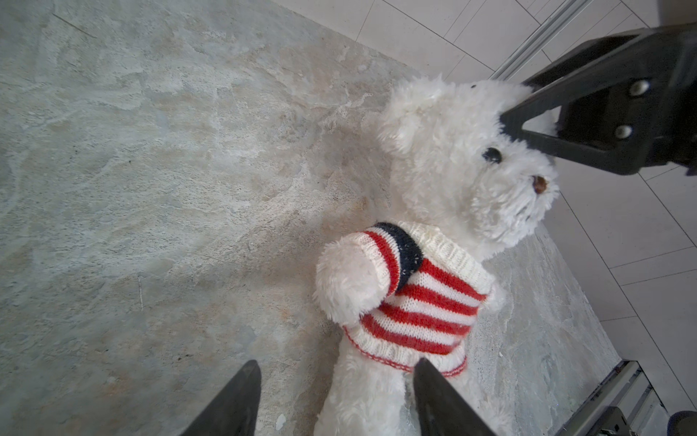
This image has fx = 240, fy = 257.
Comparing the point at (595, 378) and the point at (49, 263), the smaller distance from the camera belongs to the point at (49, 263).
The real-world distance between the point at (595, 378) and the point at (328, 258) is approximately fifty-seven centimetres.
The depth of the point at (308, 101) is thirty-six centimetres.
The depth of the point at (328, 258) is seventeen centimetres.
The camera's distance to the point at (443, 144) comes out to seventeen centimetres.
